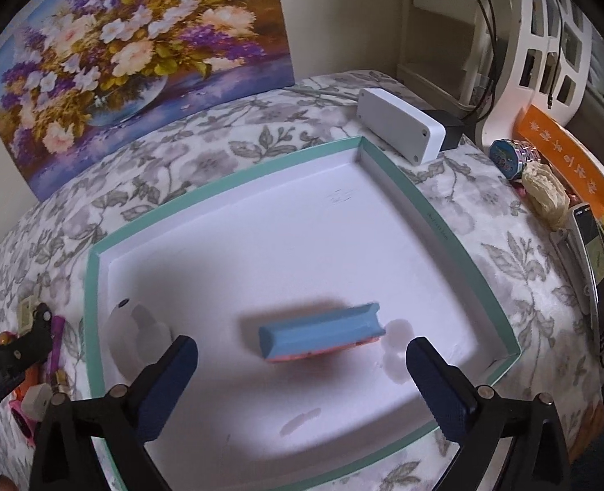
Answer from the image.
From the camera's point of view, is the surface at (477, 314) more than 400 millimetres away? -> no
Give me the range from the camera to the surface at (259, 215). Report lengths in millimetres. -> 217 millimetres
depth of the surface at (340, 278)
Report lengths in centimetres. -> 18.0 centimetres
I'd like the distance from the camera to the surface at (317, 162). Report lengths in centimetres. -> 23.2 centimetres
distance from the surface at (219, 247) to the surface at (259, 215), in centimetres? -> 4.5 centimetres
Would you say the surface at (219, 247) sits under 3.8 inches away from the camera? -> no
